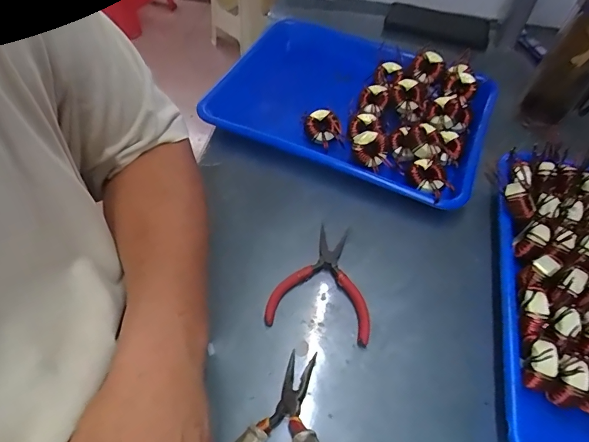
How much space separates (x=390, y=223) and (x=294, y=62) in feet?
1.03

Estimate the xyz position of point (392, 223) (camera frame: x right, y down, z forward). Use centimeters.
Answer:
(10.3, 0.2, 42.2)

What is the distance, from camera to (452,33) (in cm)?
73.0

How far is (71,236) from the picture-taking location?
29.8cm

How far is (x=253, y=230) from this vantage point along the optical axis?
42.3 centimetres

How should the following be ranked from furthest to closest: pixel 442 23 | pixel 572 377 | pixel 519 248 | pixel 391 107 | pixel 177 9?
pixel 177 9, pixel 442 23, pixel 391 107, pixel 519 248, pixel 572 377

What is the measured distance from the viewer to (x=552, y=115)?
496 millimetres

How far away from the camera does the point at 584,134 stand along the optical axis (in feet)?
1.78

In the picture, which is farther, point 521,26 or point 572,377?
point 521,26

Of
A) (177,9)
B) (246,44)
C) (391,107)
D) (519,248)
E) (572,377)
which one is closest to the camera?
(572,377)

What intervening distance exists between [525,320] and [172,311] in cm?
28.5

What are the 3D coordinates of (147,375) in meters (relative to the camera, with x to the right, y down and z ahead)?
(-0.090, 0.094, 0.245)

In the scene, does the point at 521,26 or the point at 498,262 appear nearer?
the point at 498,262

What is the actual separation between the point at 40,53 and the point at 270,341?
0.897 feet

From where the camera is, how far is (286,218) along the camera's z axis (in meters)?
0.43

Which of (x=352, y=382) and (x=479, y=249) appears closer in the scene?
(x=352, y=382)

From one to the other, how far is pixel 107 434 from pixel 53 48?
24.3cm

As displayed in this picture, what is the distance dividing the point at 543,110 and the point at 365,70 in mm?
235

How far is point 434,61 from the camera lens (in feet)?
1.70

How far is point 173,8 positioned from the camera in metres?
2.40

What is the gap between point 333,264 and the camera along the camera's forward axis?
0.39 metres

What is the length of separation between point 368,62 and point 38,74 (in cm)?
43.0

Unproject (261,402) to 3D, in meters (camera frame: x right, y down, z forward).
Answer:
(-0.027, 0.146, 0.323)
